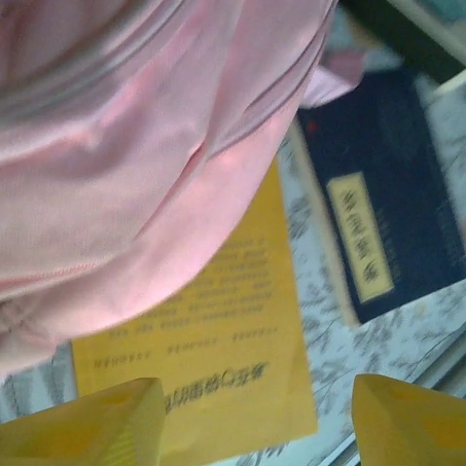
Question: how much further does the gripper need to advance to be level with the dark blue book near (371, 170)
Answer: about 9.2 inches

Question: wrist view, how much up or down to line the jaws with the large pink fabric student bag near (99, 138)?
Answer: 2.0 inches up

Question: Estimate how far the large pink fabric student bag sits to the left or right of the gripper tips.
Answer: 1.7 inches to the left

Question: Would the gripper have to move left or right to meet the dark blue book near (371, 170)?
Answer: right

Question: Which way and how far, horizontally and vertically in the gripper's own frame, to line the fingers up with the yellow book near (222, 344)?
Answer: 0.8 inches to the left; 3.7 inches down

